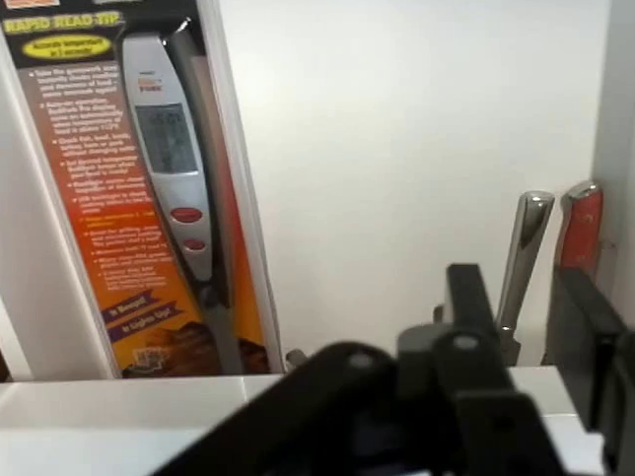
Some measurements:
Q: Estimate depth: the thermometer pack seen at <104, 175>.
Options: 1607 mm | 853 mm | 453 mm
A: 453 mm
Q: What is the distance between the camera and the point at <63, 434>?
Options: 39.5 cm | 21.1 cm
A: 39.5 cm
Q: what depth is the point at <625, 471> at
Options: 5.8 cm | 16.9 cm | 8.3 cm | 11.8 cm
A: 11.8 cm
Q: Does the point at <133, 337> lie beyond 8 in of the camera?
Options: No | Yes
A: Yes
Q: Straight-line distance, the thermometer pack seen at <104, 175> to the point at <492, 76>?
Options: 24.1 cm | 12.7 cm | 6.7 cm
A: 24.1 cm
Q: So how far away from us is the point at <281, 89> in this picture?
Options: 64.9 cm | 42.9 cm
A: 42.9 cm
